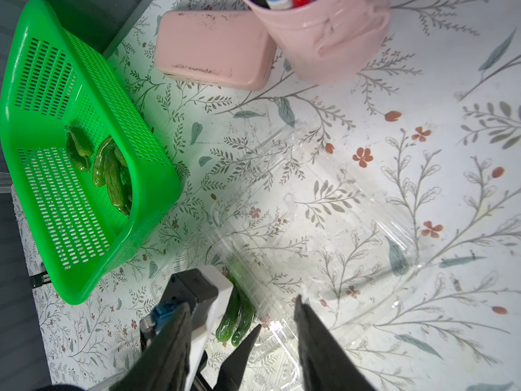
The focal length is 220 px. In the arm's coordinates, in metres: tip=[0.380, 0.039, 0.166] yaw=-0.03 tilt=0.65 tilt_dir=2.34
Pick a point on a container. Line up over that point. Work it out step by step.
Container: at (332, 220)
Spot straight below the gripper: (319, 239)
Gap right in the image ≈ 0.012 m
Gap up in the image ≈ 0.020 m
Image right, in the arm's axes = (cos(yaw), sin(yaw)) = (cos(-0.03), sin(-0.03)) = (1.000, -0.030)
Image up, in the arm's axes = (-sin(yaw), cos(yaw)) = (0.030, 1.000)
Move = gap right · image right + gap up · image up = 0.012 · (1.000, -0.030) + 0.020 · (0.030, 1.000) = (0.013, 0.020) m
Goal = tip + move = (0.380, 0.039) + (0.013, 0.020) = (0.393, 0.059) m
Length of the move = √(0.013² + 0.020²) = 0.024 m
Lined up already (within 0.02 m)? 0.024 ≥ 0.02, so no
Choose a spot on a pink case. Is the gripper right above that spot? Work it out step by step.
Pink case: at (213, 47)
Spot straight below the gripper: (319, 239)
Gap right in the image ≈ -0.111 m
Gap up in the image ≈ 0.199 m
Image right, in the arm's axes = (cos(yaw), sin(yaw)) = (cos(-0.03), sin(-0.03)) = (1.000, -0.030)
Image up, in the arm's axes = (-sin(yaw), cos(yaw)) = (0.030, 1.000)
Move = gap right · image right + gap up · image up = -0.111 · (1.000, -0.030) + 0.199 · (0.030, 1.000) = (-0.105, 0.202) m
Goal = tip + move = (0.380, 0.039) + (-0.105, 0.202) = (0.275, 0.241) m
Length of the move = √((-0.105)² + 0.202²) = 0.228 m
Lined up (within 0.02 m)? 0.228 ≥ 0.02, so no
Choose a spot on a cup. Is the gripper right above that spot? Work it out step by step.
Cup: at (326, 40)
Spot straight below the gripper: (319, 239)
Gap right in the image ≈ 0.019 m
Gap up in the image ≈ 0.144 m
Image right, in the arm's axes = (cos(yaw), sin(yaw)) = (cos(-0.03), sin(-0.03)) = (1.000, -0.030)
Image up, in the arm's axes = (-sin(yaw), cos(yaw)) = (0.030, 1.000)
Move = gap right · image right + gap up · image up = 0.019 · (1.000, -0.030) + 0.144 · (0.030, 1.000) = (0.023, 0.143) m
Goal = tip + move = (0.380, 0.039) + (0.023, 0.143) = (0.403, 0.182) m
Length of the move = √(0.023² + 0.143²) = 0.145 m
Lined up (within 0.02 m)? 0.145 ≥ 0.02, so no
